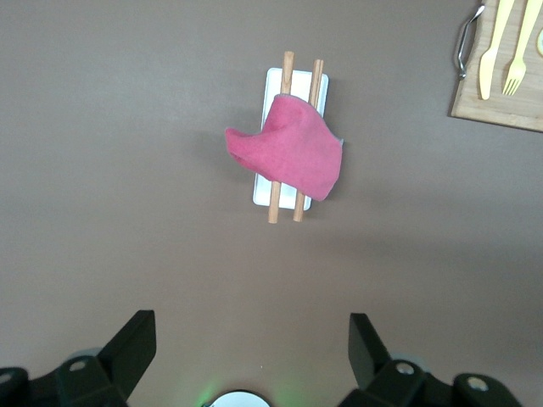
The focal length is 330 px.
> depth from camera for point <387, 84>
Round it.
57 centimetres
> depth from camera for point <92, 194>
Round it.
63 centimetres
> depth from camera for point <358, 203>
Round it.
62 centimetres
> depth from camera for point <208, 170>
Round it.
61 centimetres
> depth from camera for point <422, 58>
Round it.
56 centimetres
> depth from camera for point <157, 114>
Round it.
59 centimetres
